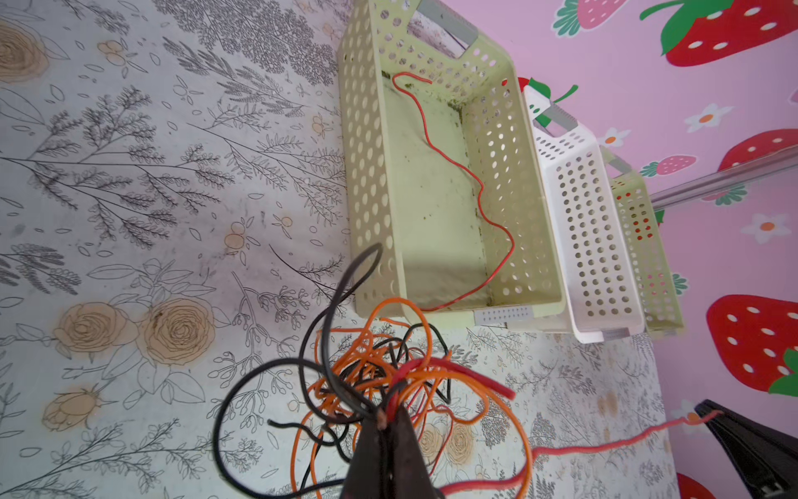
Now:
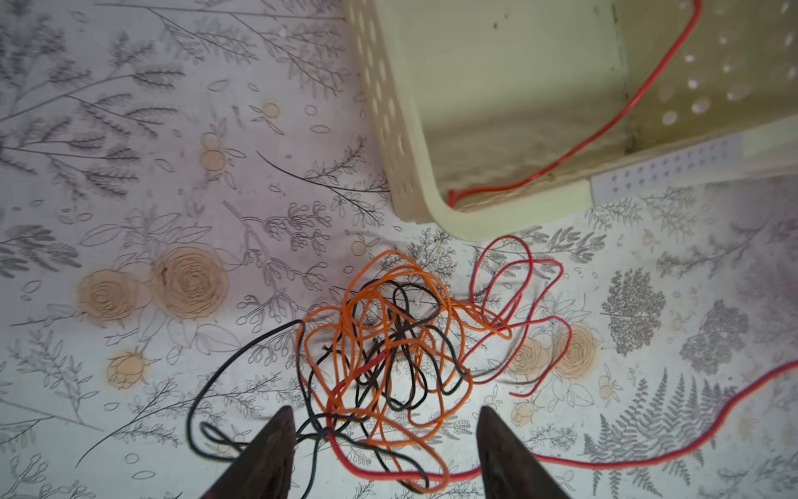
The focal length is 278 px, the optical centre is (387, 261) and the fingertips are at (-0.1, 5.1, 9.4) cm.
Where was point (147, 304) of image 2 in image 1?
[129, 342]
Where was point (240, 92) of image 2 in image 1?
[269, 204]
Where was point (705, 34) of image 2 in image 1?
[517, 256]
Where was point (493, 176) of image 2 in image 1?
[418, 301]
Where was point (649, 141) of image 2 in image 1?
[497, 302]
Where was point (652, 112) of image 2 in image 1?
[498, 286]
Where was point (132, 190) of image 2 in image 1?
[159, 244]
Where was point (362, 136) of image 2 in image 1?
[342, 254]
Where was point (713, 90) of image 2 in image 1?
[523, 283]
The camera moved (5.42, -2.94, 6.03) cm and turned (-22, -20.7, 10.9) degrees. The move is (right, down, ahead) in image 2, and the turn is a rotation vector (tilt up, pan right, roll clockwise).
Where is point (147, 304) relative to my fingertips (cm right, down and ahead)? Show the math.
Same point in image 1: (129, 342)
Lens distortion: small
With the camera's turn undone = (129, 342) rotated by (22, 20.7, -10.9) degrees = (287, 255)
Parallax in x = 287 - 147 = 140 px
Pixels from centre = 287 - 387 = -100 px
Depth = (focal length × move right - pixels from centre × move ahead) / parallax = (278 × 5.42 - (-100) × 6.03) / 140 = (1506.76 - (-603)) / 140 = 2109.76 / 140 = 15.1 cm
Right of the camera ≈ -13.0 cm
Down from the camera ≈ 2.1 cm
From the fingertips = (right, down, depth) - fingertips = (-13.0, 2.1, 15.1) - (-0.1, 5.1, 9.4) = (-12.9, -3.0, 5.7) cm
Is that point where the fingertips would close? no
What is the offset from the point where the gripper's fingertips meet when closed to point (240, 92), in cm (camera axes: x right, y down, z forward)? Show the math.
Same point in image 1: (269, 204)
Lens distortion: small
With the camera's turn undone = (269, 204) rotated by (22, 20.7, -10.9) degrees = (348, 105)
Parallax in x = 348 - 240 = 108 px
Pixels from centre = 348 - 387 = -39 px
Depth = (focal length × move right - pixels from centre × move ahead) / parallax = (278 × 5.42 - (-39) × 6.03) / 108 = (1506.76 - (-235.17)) / 108 = 1741.93 / 108 = 16.1 cm
Right of the camera ≈ -8.5 cm
Down from the camera ≈ -9.2 cm
From the fingertips = (right, down, depth) - fingertips = (-8.5, -9.2, 16.1) - (-0.1, 5.1, 9.4) = (-8.4, -14.3, 6.7) cm
Is that point where the fingertips would close? no
